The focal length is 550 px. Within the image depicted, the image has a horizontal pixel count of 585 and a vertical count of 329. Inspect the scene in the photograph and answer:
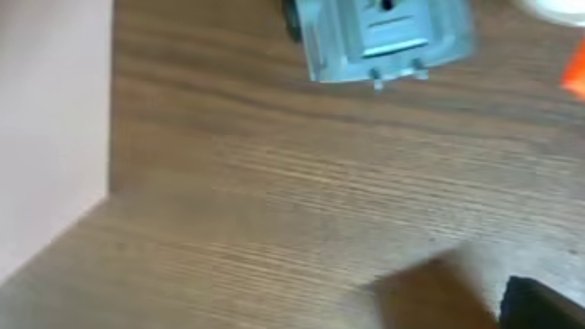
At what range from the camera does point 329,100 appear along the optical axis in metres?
0.232

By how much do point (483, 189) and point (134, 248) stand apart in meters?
0.156

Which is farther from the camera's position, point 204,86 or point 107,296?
point 107,296

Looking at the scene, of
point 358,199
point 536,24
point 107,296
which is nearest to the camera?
point 536,24

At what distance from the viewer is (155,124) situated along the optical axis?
0.789 ft

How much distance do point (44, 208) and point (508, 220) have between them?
0.601ft

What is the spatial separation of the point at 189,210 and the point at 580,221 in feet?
0.527

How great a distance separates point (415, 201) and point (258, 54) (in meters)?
0.090

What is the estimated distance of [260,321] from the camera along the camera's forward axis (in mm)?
263

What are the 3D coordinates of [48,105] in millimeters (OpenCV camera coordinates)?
(-86, -20, 181)

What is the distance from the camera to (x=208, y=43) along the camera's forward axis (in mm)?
229

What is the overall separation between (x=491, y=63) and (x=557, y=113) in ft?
0.104

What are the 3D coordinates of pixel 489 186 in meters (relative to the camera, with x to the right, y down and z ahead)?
(0.078, 0.008, 0.237)

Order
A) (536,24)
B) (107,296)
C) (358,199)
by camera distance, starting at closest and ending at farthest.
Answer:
(536,24) → (358,199) → (107,296)

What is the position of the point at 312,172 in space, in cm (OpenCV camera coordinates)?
(0.8, 0.3, 24.1)

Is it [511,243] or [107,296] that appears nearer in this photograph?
[511,243]

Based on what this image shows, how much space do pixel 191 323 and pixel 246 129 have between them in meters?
0.100

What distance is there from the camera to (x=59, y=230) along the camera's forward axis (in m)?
0.205

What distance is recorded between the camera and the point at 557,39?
220mm

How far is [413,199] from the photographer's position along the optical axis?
24.1cm

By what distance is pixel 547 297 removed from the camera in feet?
0.301

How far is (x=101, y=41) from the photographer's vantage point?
0.220 metres
